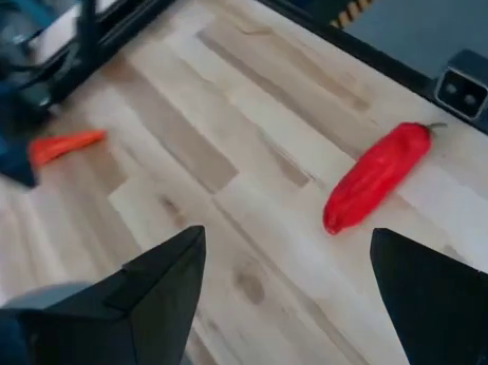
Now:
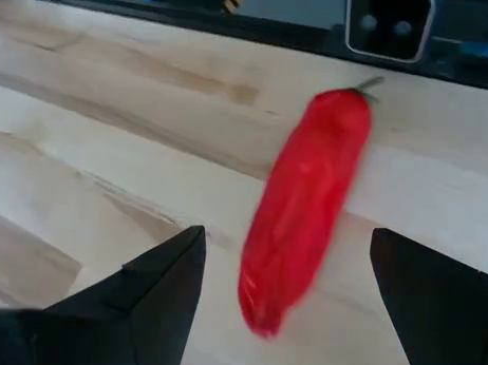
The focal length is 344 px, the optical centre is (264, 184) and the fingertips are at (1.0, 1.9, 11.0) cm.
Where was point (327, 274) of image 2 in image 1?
[371, 221]
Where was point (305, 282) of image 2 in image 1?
[358, 218]
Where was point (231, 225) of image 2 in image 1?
[328, 178]
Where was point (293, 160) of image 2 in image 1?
[376, 154]
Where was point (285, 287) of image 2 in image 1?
[346, 217]
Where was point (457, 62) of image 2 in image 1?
out of view
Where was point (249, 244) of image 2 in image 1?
[336, 190]
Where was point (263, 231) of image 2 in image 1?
[345, 186]
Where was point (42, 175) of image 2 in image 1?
[225, 113]
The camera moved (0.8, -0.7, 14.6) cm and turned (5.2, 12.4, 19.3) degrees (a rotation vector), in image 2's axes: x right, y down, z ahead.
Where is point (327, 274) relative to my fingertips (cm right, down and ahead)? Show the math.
Same point in image 1: (371, 221)
Lens distortion: small
Without the rotation = (371, 221) rotated by (-5.2, -12.4, -19.3) degrees = (306, 226)
Disparity in y = 226 - 274 = -48 px
Pixels from centre = 226 - 184 = 42 px
Depth = (focal length * move down - pixels from centre * move ahead) / disparity = (344 * (-0.7) - 42 * 14.6) / (-48) = (-240.8 - 613.2) / (-48) = -854 / (-48) = 17.8 cm
Right of the camera = (x - centre x) * depth / focal length = (327 - 264) * 17.8 / 344 = 3.3 cm
Down from the camera = (y - centre y) * depth / focal length = (274 - 184) * 17.8 / 344 = 4.7 cm
From the fingertips = (right, down, depth) - fingertips = (3.3, 4.7, 17.8) - (1.0, 1.9, 11.0) = (2.3, 2.8, 6.8) cm
Between the fingers? no
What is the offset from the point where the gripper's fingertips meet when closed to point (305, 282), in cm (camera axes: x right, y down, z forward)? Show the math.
Same point in image 1: (358, 218)
Lens distortion: small
Without the rotation = (358, 218) rotated by (-5.2, -12.4, -19.3) degrees = (294, 228)
Disparity in y = 228 - 282 = -54 px
Pixels from centre = 228 - 184 = 44 px
Depth = (focal length * move down - pixels from centre * move ahead) / disparity = (344 * (-0.7) - 44 * 14.6) / (-54) = (-240.8 - 642.4) / (-54) = -883.2 / (-54) = 16.4 cm
Right of the camera = (x - centre x) * depth / focal length = (305 - 264) * 16.4 / 344 = 2.0 cm
Down from the camera = (y - centre y) * depth / focal length = (282 - 184) * 16.4 / 344 = 4.7 cm
From the fingertips = (right, down, depth) - fingertips = (2.0, 4.7, 16.4) - (1.0, 1.9, 11.0) = (1.0, 2.8, 5.4) cm
Between the fingers? no
